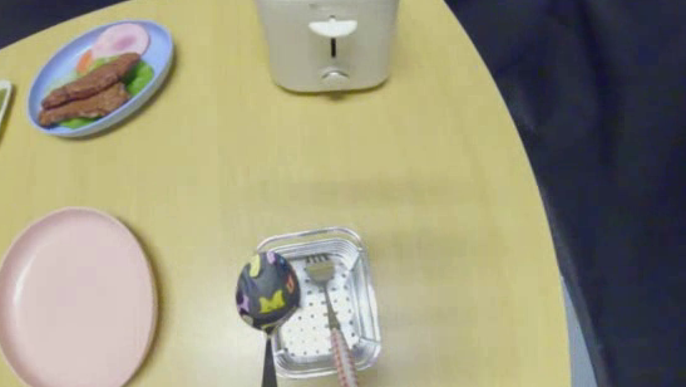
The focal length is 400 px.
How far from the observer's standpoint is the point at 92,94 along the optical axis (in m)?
0.398

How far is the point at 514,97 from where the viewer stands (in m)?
0.970

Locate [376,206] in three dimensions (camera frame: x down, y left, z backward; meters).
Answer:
(0.013, -0.032, -0.382)

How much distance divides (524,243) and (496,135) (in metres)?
0.141

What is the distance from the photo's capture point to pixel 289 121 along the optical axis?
1.394 ft

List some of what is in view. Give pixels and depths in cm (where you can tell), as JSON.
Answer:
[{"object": "white toaster", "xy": [324, 5], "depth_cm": 29.7}, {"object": "wire cutlery holder", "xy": [354, 322]}, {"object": "spoon", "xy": [270, 353]}, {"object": "pink plate", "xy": [74, 302], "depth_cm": 32.5}]

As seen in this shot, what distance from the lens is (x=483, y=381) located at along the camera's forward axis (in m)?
0.312

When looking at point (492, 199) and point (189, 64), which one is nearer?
point (492, 199)

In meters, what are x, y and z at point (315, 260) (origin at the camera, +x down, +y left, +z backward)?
(0.062, 0.022, -0.325)

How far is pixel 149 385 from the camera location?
0.988ft

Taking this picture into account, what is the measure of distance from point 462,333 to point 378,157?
0.208 metres

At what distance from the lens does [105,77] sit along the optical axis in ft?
1.317

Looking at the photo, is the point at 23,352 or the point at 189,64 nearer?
the point at 23,352

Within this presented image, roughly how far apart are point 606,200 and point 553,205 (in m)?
0.198

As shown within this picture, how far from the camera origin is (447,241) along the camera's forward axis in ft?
1.210

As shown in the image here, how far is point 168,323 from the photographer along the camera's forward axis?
32.8 cm

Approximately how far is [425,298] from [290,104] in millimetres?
268
